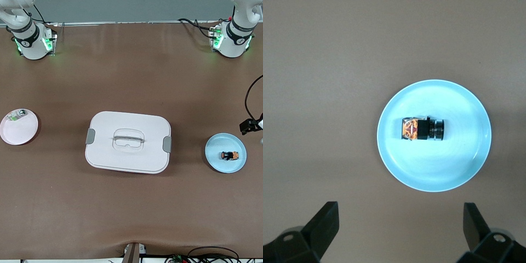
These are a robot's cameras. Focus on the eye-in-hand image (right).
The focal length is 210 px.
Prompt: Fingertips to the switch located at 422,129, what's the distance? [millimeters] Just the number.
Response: 185

